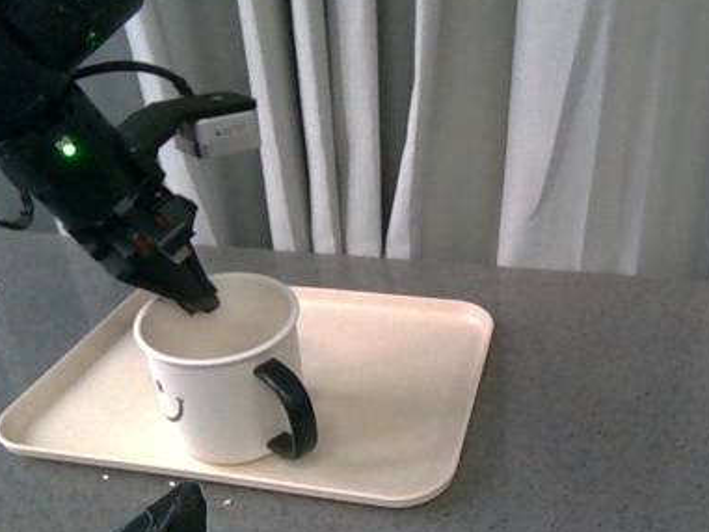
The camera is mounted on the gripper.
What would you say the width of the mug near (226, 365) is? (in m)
0.085 m
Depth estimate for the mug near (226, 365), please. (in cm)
41.5 cm
